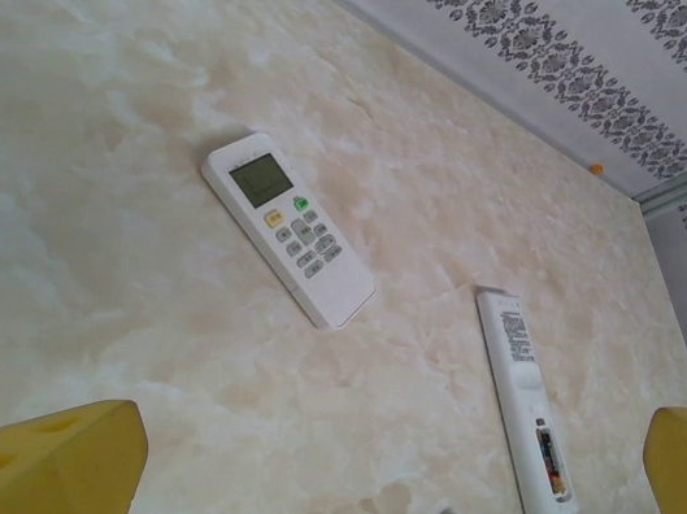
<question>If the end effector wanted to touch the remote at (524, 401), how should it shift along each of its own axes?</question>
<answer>10.1 cm to the right / 21.4 cm down / 23.5 cm forward</answer>
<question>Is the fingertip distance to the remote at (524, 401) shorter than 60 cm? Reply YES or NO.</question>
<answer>YES</answer>
